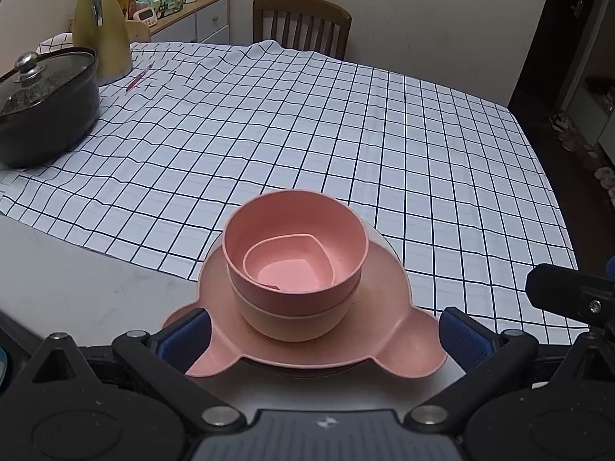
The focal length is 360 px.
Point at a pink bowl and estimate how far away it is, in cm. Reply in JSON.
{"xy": [283, 212], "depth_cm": 31.2}
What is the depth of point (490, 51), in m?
1.258
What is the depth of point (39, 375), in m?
0.063
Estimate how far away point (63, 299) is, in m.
0.319
